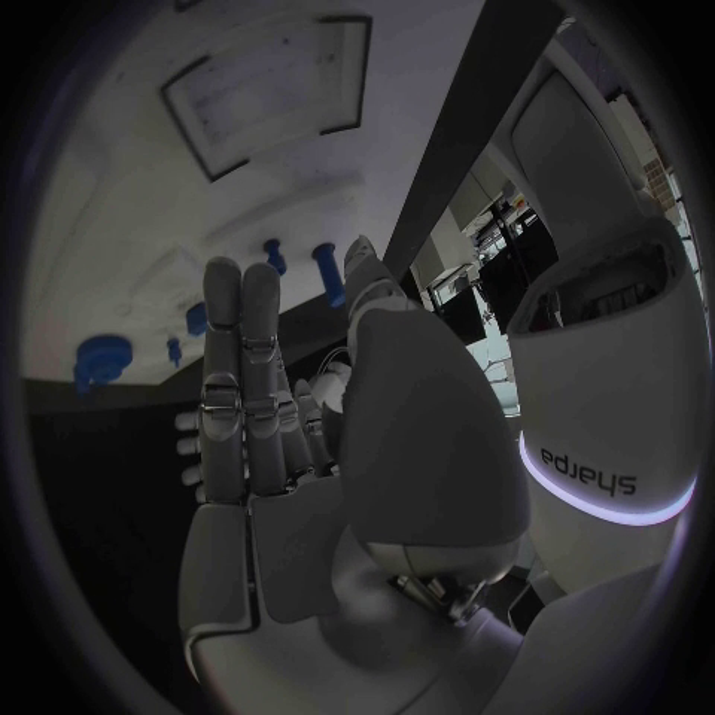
Operator: Range to the spot at pixel (198, 337)?
Robot: approx. 19.1 cm
Operator: What distance is the spot at pixel (388, 183) from the camera at?
Robot: approx. 13.1 cm
Operator: Is it the spot at pixel (264, 182) or the spot at pixel (501, 292) that's farther from the camera?
Robot: the spot at pixel (501, 292)
Operator: What's nearer the camera in this picture, the spot at pixel (203, 231) or the spot at pixel (292, 341)?
Robot: the spot at pixel (203, 231)
